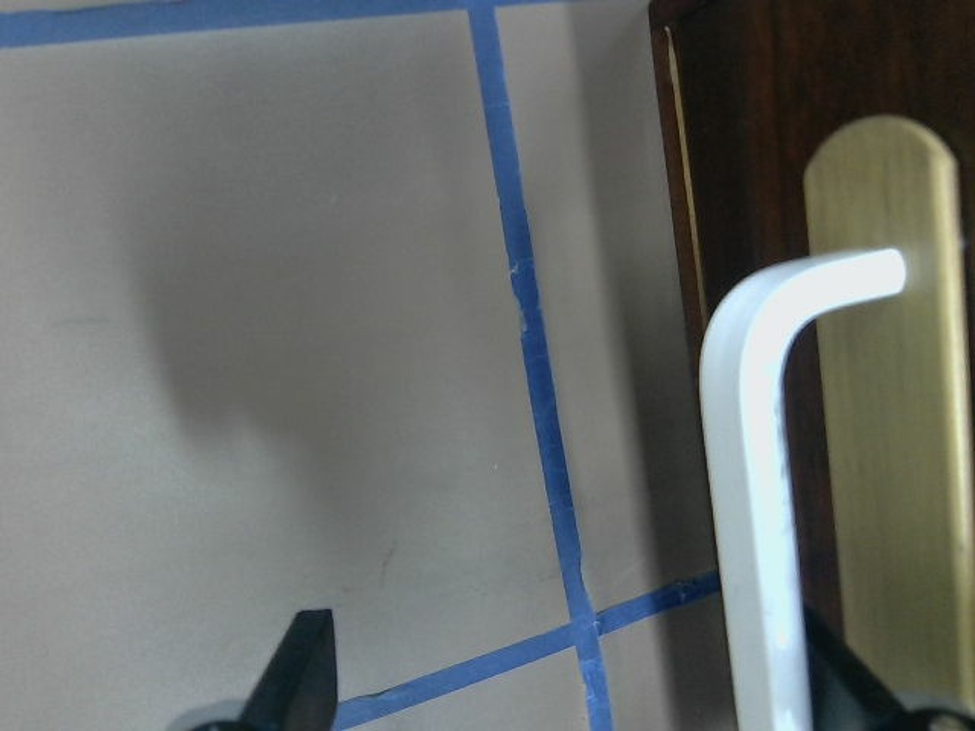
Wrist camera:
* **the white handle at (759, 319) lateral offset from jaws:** 40 mm right
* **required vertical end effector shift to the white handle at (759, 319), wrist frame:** 69 mm up
